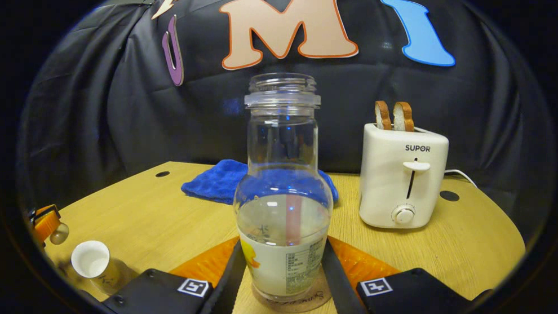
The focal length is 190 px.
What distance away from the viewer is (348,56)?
348 mm

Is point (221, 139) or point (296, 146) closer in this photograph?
point (296, 146)

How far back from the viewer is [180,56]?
44.1 centimetres

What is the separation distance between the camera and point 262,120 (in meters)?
0.088

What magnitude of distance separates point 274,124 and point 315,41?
1.376 feet

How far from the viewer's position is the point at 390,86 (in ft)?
1.126

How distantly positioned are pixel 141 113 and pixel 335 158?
2.820ft

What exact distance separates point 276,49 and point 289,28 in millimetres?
82

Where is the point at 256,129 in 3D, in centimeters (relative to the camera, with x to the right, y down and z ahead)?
(-1.1, -1.6, 9.0)

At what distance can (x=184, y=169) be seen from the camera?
585 mm

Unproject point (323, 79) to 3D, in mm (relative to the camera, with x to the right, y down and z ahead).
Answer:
(105, -216, 392)

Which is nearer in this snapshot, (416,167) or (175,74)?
(416,167)

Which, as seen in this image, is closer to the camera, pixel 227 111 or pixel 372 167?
pixel 372 167

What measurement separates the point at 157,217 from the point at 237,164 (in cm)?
26.4

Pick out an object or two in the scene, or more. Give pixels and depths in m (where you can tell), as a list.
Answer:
- toaster (403,180): 0.190 m
- coaster (292,307)
- blue cloth (212,182): 0.390 m
- water bottle (283,180)

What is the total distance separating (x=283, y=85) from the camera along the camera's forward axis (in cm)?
8.4

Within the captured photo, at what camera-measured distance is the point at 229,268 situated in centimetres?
8.8

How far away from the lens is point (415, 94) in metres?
0.325
